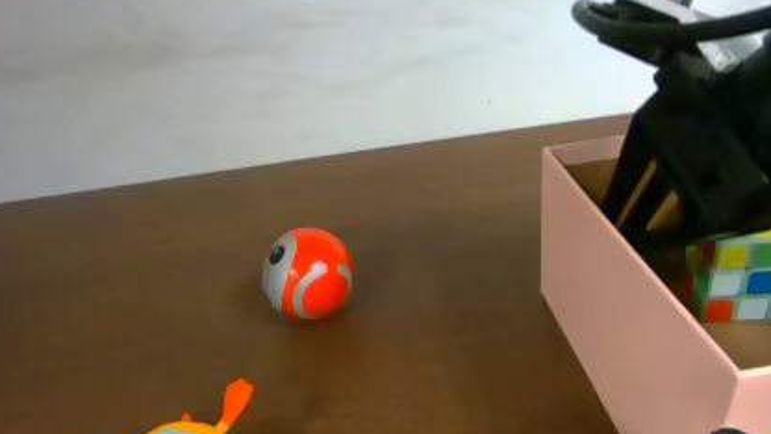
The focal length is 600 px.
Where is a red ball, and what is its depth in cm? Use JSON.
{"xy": [310, 260], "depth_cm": 37.8}
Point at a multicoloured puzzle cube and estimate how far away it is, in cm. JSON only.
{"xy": [749, 271], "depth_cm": 32.9}
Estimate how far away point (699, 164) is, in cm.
23.9
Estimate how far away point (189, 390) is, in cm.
36.0
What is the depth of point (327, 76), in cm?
58.5
